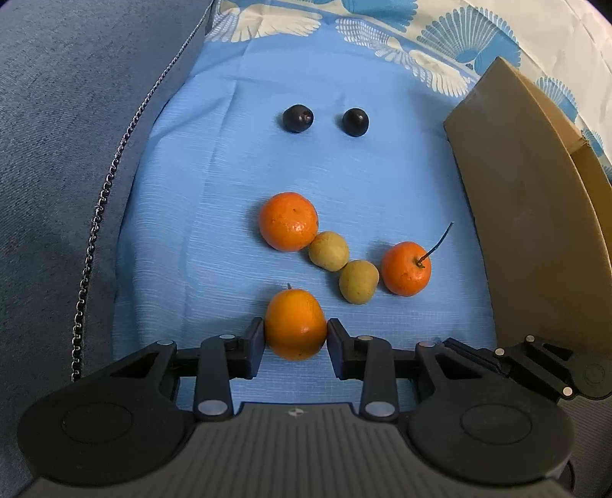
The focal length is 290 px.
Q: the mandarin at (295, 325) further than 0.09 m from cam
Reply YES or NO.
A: YES.
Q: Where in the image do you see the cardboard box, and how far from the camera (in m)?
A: (527, 215), 0.19 m
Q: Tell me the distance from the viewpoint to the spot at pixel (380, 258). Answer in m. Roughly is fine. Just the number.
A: 0.21
